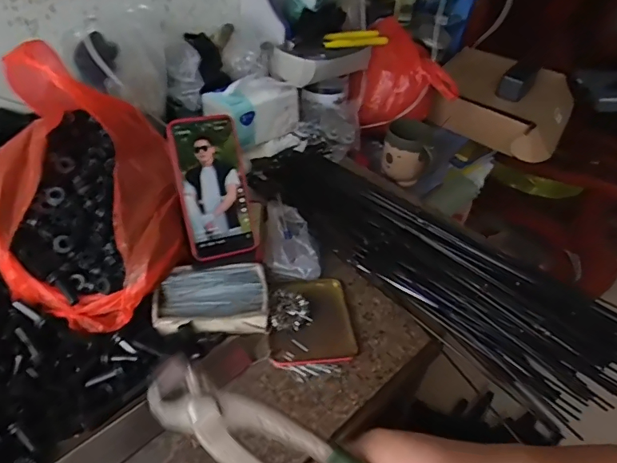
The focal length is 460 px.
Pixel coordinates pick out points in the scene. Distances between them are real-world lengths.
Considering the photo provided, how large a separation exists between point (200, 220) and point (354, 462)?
0.37m

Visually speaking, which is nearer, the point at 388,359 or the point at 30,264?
the point at 30,264

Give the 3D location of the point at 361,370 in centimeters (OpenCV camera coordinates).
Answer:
(5.9, 15.6, 51.7)

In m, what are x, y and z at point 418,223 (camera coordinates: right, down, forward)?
(0.150, -0.011, 0.632)

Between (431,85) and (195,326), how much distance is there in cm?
69.8

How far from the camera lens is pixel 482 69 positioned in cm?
120.3

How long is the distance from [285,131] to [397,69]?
0.937 feet

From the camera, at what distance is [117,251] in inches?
19.66

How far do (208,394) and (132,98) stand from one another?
1.947 ft

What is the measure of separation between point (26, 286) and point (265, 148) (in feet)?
1.55

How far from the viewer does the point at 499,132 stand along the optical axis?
3.327 ft

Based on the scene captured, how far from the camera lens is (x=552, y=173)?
1.25 m

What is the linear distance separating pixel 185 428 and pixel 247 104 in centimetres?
63.3

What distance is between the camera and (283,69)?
85.1 centimetres

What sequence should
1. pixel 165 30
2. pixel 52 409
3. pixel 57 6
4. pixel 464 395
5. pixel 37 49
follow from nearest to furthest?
1. pixel 52 409
2. pixel 37 49
3. pixel 57 6
4. pixel 165 30
5. pixel 464 395

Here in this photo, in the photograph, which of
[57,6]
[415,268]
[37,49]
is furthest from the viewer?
[57,6]

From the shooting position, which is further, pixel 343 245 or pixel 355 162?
pixel 355 162

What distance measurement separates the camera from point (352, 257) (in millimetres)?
636

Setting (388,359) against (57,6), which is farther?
(57,6)

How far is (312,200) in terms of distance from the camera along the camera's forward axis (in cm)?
71.2

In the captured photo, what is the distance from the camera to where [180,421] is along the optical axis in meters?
0.20

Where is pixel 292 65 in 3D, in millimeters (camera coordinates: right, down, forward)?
(-29, -295, 820)

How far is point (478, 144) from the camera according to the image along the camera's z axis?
3.623ft
